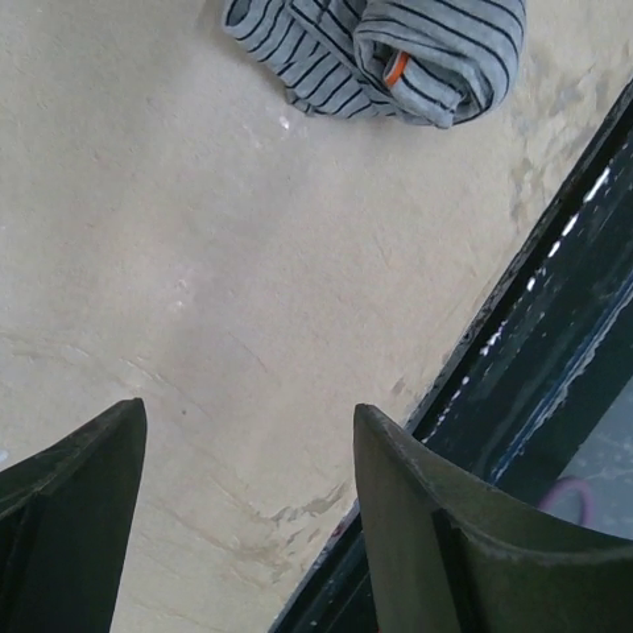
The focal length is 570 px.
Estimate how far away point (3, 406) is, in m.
0.216
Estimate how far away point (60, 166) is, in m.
0.193
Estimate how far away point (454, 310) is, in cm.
27.9
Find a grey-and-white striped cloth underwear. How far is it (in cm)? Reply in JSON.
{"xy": [410, 60], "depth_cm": 17.9}
